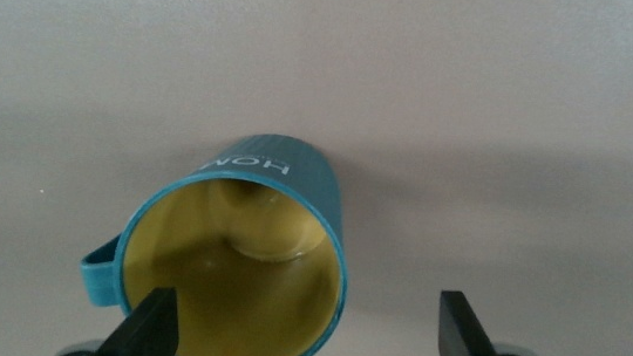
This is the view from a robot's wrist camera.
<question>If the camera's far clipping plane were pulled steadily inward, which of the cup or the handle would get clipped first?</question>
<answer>the cup</answer>
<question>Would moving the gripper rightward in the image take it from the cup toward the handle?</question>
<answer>no</answer>
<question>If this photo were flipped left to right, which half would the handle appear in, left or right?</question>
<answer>right</answer>
